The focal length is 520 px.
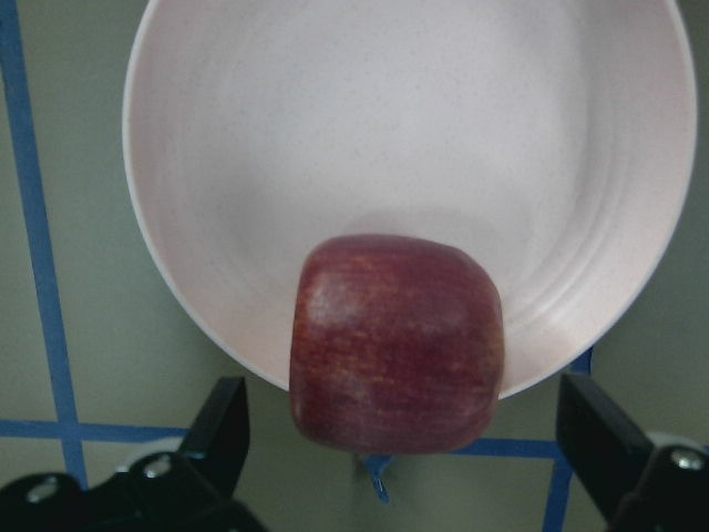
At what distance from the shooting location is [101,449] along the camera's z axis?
0.250 m

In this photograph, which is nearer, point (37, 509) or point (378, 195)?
point (37, 509)

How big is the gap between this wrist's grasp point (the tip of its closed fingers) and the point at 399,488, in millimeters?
118

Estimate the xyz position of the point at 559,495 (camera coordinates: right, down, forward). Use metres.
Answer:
(0.096, 0.113, 0.252)

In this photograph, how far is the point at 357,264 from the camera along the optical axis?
15.3 centimetres

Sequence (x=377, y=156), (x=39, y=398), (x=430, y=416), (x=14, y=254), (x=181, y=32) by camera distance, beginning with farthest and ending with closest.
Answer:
(x=39, y=398) → (x=14, y=254) → (x=377, y=156) → (x=181, y=32) → (x=430, y=416)

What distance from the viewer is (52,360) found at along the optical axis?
0.775 ft

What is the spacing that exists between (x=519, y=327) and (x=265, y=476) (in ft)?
0.464

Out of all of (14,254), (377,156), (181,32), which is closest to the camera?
(181,32)

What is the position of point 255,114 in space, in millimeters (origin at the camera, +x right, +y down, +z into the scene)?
(-41, -56, 195)

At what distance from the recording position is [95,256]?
22.1 centimetres

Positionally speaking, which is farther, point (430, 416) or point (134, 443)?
point (134, 443)

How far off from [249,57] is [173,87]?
0.096ft

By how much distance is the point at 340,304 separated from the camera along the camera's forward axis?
0.483ft

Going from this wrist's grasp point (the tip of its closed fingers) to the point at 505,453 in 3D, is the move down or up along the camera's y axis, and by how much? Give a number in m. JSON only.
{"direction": "down", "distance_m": 0.051}

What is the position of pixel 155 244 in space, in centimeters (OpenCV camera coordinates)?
(-7.5, -0.7, 18.7)

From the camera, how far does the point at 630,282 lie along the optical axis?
19.2cm

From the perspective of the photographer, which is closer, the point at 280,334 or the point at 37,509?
the point at 37,509

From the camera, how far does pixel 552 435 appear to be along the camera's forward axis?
242mm

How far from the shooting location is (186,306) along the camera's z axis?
193mm

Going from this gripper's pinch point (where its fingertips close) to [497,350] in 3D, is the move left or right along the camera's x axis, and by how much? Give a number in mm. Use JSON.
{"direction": "right", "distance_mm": 29}

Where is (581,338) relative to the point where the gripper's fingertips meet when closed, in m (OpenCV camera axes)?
(0.072, -0.010, 0.040)

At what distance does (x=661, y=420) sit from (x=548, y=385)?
0.186 feet

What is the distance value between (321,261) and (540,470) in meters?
0.165

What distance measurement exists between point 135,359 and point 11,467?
93mm

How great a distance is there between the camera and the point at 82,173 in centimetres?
21.0

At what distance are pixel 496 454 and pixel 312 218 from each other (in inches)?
5.60
